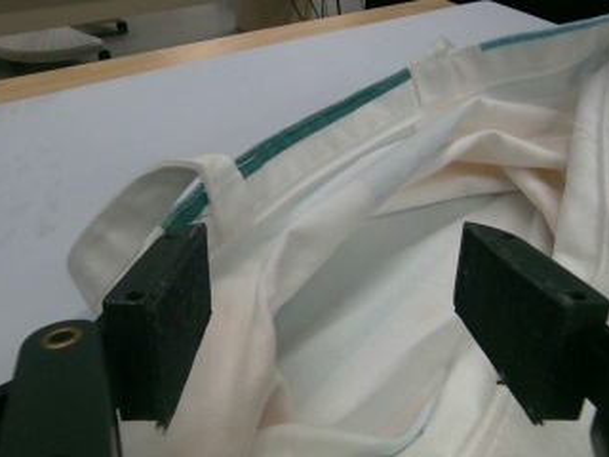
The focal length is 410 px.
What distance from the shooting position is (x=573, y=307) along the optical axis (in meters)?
0.068

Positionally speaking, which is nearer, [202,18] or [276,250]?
[276,250]

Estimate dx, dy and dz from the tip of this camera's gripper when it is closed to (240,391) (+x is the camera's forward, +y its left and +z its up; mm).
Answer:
(33, 29, -52)

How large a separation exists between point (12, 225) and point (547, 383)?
286 millimetres

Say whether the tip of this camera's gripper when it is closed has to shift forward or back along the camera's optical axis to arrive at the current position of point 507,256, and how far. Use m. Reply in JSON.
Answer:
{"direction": "back", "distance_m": 0.027}

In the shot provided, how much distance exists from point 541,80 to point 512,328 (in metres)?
0.243

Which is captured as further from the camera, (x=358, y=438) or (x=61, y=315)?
(x=61, y=315)

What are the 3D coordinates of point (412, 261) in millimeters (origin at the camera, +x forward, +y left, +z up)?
(248, -64, -20)

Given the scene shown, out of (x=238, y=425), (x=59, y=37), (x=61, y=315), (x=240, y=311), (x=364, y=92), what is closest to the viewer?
(x=238, y=425)

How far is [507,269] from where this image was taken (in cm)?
8.3

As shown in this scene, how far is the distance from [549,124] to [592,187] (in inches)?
2.33

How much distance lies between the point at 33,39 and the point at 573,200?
1941 mm

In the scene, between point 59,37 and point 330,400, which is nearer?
point 330,400

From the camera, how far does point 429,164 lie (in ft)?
0.805

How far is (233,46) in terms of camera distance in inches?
19.51

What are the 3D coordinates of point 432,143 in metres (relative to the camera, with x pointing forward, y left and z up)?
(0.237, -0.073, 0.048)

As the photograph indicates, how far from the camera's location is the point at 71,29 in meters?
1.646

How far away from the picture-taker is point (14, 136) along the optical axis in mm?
313

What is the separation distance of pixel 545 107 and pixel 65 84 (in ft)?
1.387

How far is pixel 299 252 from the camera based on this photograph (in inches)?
7.59

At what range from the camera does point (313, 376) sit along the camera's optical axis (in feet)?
0.637

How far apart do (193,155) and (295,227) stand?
0.157 m

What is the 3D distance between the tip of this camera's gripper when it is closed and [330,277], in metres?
0.125

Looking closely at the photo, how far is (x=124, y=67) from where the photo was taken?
437 mm

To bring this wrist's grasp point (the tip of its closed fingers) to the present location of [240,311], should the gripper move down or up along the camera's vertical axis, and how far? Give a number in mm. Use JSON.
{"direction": "down", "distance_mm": 27}

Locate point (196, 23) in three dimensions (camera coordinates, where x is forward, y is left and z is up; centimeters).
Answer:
(203.9, 54.0, 102.8)

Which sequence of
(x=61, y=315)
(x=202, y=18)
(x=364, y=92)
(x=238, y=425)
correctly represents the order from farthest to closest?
(x=202, y=18) → (x=364, y=92) → (x=61, y=315) → (x=238, y=425)
